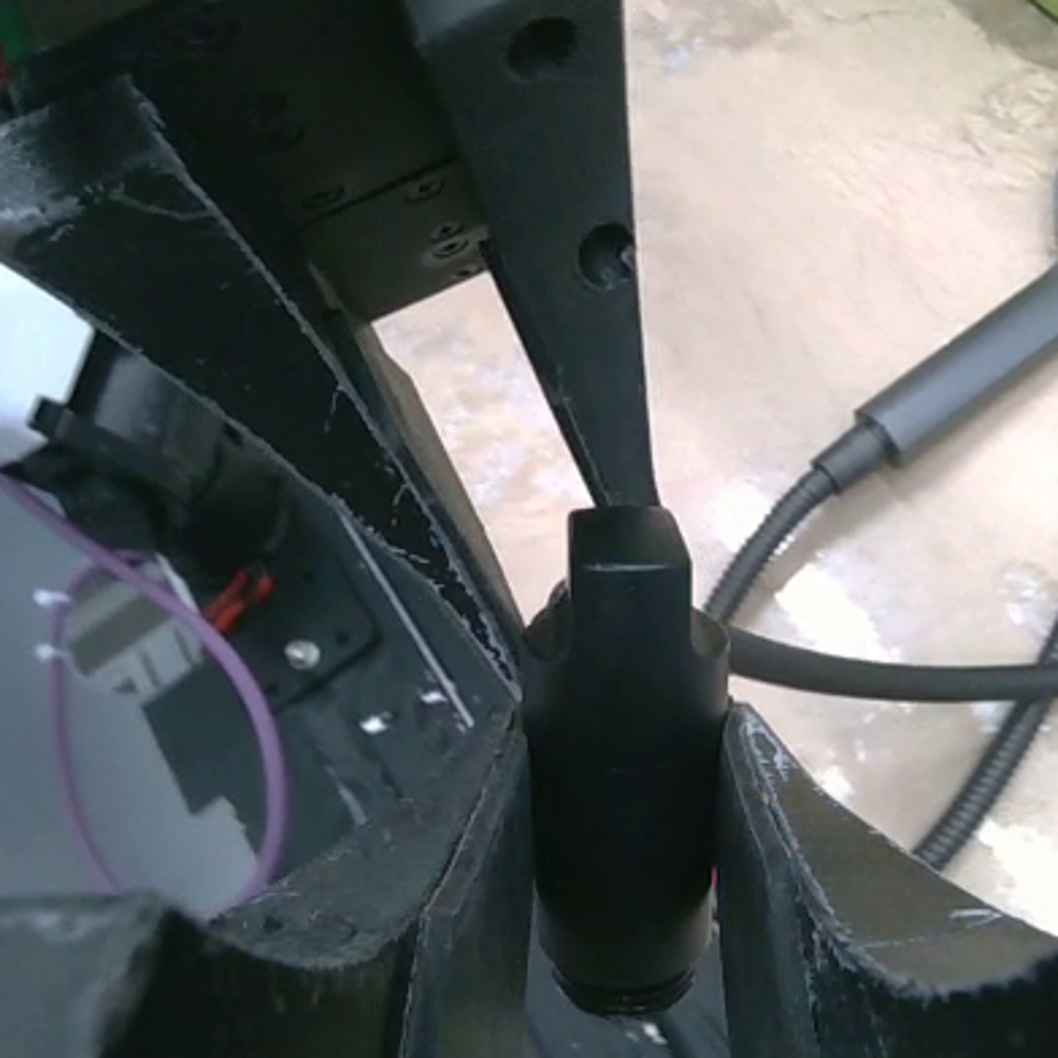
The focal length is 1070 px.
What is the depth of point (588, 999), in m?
0.14
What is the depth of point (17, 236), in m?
0.10
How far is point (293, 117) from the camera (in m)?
0.12
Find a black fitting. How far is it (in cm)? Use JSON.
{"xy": [623, 664], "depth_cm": 11.8}
